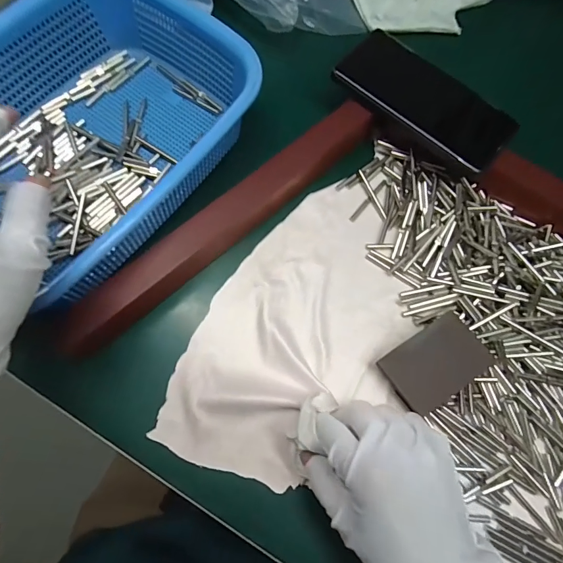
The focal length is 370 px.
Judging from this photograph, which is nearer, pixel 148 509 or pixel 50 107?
pixel 50 107

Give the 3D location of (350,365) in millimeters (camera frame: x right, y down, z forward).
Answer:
(56, 68, 296)

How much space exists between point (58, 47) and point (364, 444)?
1.363 ft

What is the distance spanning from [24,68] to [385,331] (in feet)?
1.272

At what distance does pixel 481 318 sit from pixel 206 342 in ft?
0.733

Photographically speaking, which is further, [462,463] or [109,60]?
[109,60]

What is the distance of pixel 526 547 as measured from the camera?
0.853 feet

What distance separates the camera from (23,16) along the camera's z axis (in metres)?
0.301

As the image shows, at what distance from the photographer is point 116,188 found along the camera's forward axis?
32.2cm

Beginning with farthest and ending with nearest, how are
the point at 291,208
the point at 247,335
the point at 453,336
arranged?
the point at 291,208
the point at 247,335
the point at 453,336

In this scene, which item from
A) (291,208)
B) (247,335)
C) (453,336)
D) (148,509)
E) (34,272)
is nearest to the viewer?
(34,272)

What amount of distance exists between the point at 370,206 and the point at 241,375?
0.191 m

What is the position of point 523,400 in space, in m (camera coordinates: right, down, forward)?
(0.190, 0.094, 0.288)

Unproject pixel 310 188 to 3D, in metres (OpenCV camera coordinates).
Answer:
(0.026, -0.086, 0.338)

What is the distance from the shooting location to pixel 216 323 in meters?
0.303

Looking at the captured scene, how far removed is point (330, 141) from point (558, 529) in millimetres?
346

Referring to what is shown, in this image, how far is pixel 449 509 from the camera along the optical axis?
200 mm

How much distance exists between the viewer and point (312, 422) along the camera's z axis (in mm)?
242

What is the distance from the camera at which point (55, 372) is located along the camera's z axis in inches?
11.15

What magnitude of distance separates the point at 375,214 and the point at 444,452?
0.665 ft

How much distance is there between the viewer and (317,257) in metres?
0.327

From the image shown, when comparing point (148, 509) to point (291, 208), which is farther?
point (148, 509)

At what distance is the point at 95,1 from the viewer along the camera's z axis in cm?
33.2
